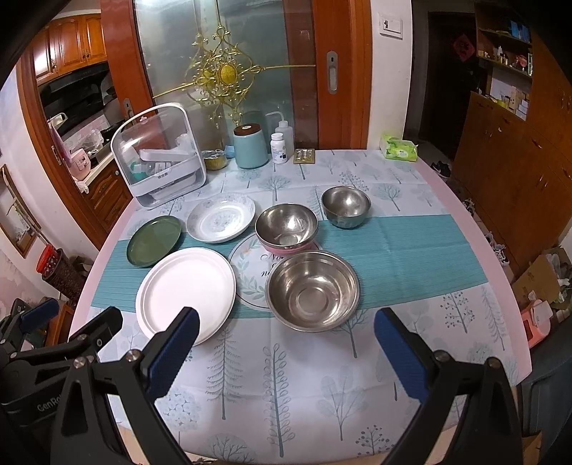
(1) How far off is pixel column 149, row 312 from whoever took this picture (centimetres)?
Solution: approximately 36.4 centimetres
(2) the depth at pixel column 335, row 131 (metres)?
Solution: approximately 0.714 metres
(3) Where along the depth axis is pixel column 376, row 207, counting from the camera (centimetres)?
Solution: approximately 51.8 centimetres
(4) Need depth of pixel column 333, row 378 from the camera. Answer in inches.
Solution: approximately 11.1 inches
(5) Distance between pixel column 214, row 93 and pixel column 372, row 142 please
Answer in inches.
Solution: approximately 24.1 inches
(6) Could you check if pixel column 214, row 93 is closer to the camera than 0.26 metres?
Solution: no
